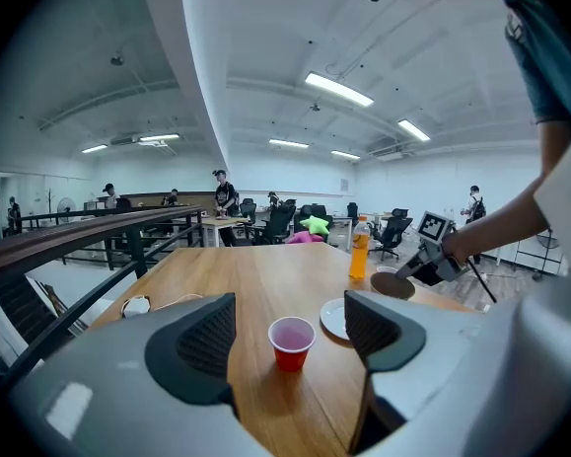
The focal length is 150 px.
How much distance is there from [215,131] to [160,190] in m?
4.392

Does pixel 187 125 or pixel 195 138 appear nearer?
pixel 187 125

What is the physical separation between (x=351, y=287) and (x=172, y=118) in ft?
17.671

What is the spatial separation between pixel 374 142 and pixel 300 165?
10.486 ft

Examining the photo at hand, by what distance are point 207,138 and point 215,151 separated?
29.08 inches

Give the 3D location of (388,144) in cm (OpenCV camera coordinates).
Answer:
(374.7, -309.4, 429.0)

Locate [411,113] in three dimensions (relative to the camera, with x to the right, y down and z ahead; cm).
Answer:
(345.2, -320.2, 262.1)

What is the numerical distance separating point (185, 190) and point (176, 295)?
5974 millimetres

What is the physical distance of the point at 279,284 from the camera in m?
0.507

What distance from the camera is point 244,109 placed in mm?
3305

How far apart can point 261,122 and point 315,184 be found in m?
3.406

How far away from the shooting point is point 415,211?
4067mm

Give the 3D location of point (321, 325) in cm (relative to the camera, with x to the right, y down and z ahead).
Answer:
(8.2, 23.3, 31.5)

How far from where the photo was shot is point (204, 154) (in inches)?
194.66

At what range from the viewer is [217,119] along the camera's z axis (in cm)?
207.9

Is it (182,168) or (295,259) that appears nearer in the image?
(295,259)

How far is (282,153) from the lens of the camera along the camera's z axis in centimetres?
573.7

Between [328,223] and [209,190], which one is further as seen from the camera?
[209,190]

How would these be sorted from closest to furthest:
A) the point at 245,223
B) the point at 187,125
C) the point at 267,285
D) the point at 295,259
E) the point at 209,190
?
the point at 267,285, the point at 295,259, the point at 245,223, the point at 187,125, the point at 209,190

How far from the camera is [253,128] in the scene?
4133mm

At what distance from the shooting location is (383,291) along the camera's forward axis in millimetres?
308

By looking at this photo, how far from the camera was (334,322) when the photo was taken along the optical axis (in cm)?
31.4

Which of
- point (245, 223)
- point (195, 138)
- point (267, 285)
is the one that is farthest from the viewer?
point (195, 138)
